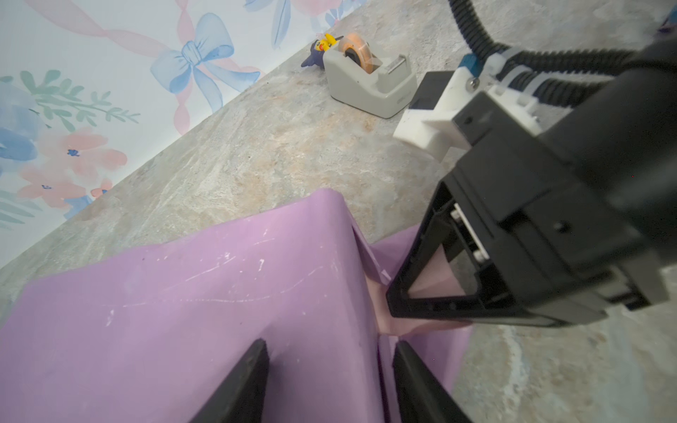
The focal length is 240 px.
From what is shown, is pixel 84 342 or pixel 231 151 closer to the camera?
pixel 84 342

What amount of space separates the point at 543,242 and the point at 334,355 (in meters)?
0.07

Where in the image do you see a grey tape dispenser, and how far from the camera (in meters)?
(369,83), 0.266 meters

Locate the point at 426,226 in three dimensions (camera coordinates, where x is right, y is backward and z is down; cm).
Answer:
(4.6, -11.7, 0.5)

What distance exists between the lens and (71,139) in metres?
0.37

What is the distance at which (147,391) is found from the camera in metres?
0.10

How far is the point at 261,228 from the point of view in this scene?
0.13 meters

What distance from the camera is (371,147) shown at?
0.843 ft

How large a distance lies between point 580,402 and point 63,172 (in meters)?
0.64

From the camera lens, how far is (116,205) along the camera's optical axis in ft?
1.20

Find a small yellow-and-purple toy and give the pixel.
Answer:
(319,50)

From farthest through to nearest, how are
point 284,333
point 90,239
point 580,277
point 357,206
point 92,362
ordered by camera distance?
point 90,239 > point 357,206 > point 92,362 > point 284,333 > point 580,277

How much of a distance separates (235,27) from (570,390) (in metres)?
0.58

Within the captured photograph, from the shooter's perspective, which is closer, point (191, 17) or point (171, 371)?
point (171, 371)

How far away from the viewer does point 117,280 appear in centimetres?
14.4

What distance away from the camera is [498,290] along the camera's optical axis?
0.09 metres

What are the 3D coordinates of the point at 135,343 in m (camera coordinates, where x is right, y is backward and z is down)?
(-0.096, -0.116, 0.058)

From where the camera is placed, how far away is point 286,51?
48.8cm

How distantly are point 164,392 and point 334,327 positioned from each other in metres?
0.08
